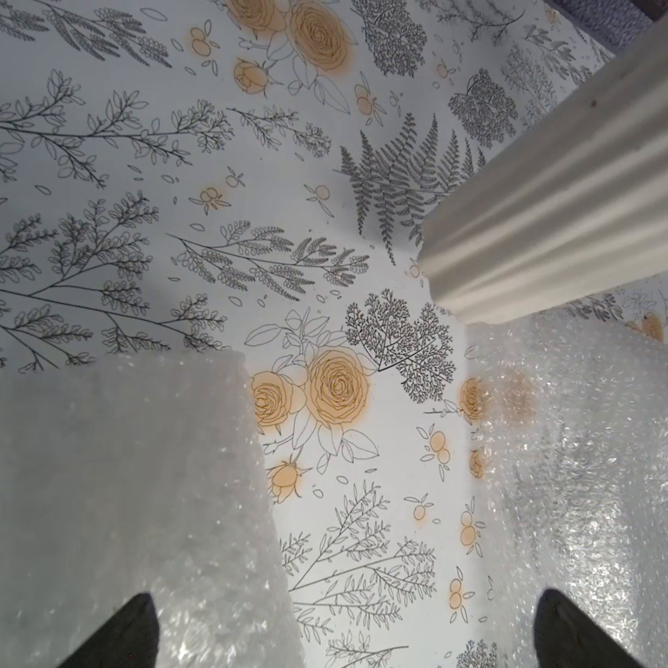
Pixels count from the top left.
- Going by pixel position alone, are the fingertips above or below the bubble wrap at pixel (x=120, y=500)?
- Below
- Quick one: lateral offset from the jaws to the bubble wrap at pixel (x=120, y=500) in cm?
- Left 6 centimetres
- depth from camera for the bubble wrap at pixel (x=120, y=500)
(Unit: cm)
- ~11 centimetres
